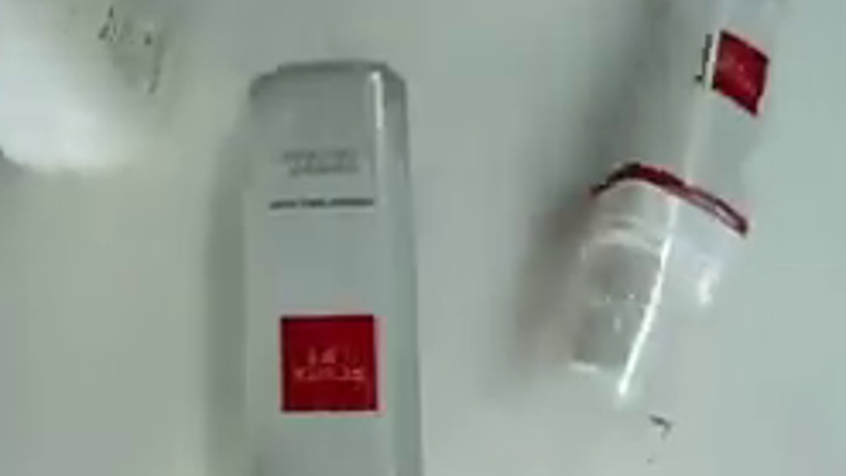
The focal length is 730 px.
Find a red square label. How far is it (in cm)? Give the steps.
Location: (327, 361)
Opposite edges: (282, 364), (378, 364)
Size in the image = 378 - 282 = 96 px
True size ≈ 1.4 cm
Distance = focal length × true size / size in the image = 730 × 1.4 / 96 = 10.6 cm
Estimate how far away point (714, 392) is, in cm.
13.6
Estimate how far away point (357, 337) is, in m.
0.105
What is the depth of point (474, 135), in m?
0.151
